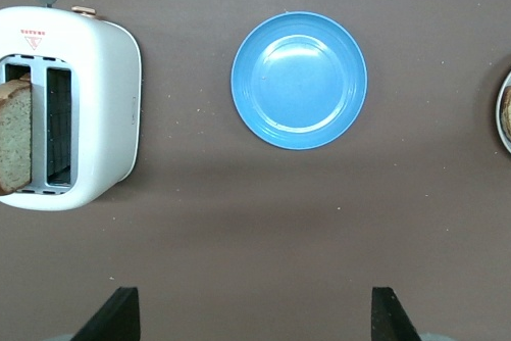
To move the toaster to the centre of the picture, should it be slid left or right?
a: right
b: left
a: right

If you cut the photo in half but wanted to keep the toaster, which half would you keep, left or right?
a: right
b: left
b: left

